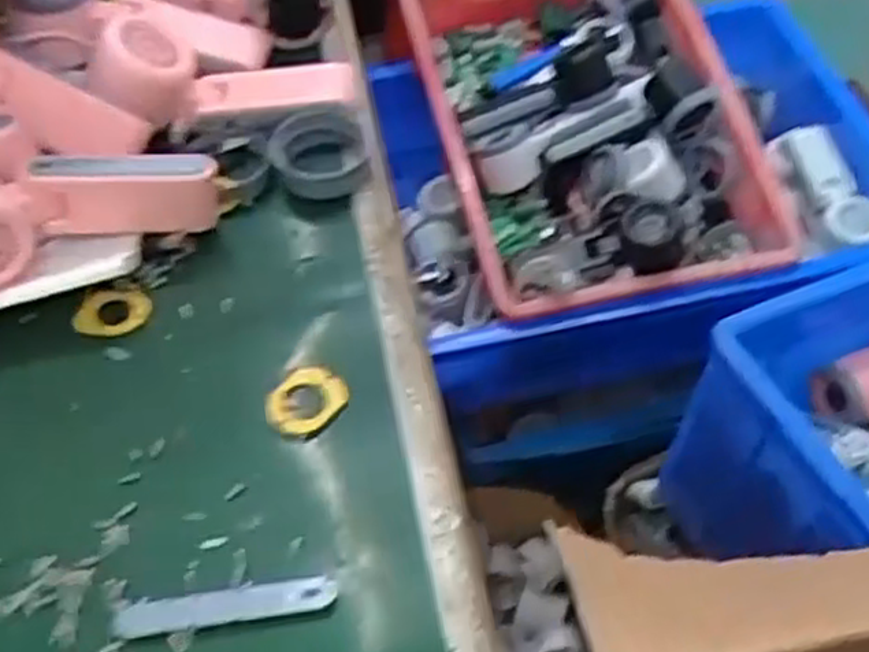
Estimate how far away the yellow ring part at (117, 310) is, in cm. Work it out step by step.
Opposite edges: (73, 316), (152, 312)
Real size across the view ≈ 4.4 cm
Size in pixels = √((152 - 73)² + (316 - 312)²) = 79 px
Focal length ≈ 970 px
Distance from the camera = focal length · real size / size in pixels = 970 · 4.4 / 79 = 54.0 cm
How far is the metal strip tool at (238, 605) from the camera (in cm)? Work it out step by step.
Opposite edges: (112, 623), (338, 592)
Real size across the view ≈ 10.1 cm
Size in pixels = √((338 - 112)² + (623 - 592)²) = 228 px
Distance from the camera = focal length · real size / size in pixels = 970 · 10.1 / 228 = 43.0 cm
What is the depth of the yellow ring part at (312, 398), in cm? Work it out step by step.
Opposite edges: (335, 373), (277, 433)
Real size across the view ≈ 4.2 cm
Size in pixels = √((335 - 277)² + (433 - 373)²) = 83 px
Distance from the camera = focal length · real size / size in pixels = 970 · 4.2 / 83 = 49.1 cm
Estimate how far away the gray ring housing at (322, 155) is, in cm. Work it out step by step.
Opposite edges: (266, 155), (366, 155)
Real size across the view ≈ 6.1 cm
Size in pixels = 366 - 266 = 100 px
Distance from the camera = focal length · real size / size in pixels = 970 · 6.1 / 100 = 59.2 cm
